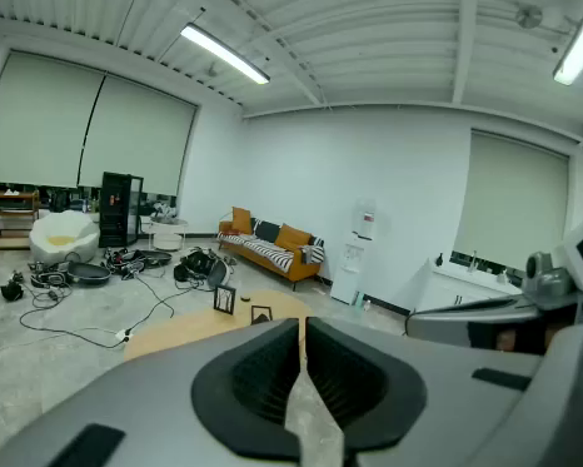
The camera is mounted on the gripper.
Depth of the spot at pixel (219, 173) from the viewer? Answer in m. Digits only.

3.55

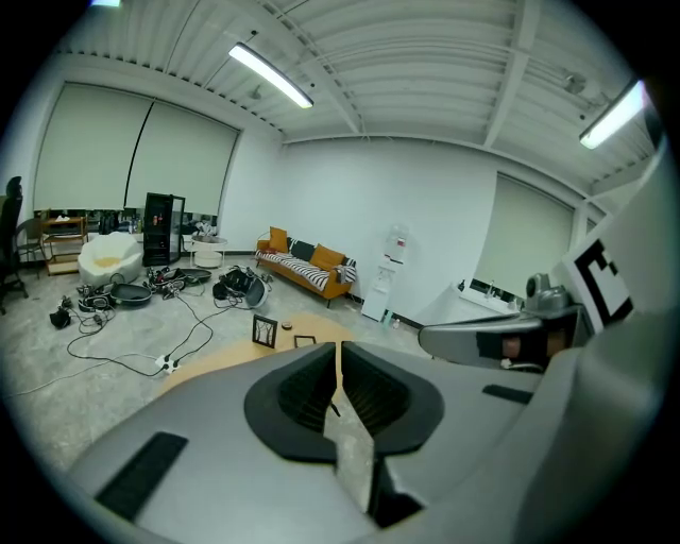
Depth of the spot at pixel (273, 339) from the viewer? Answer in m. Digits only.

0.66

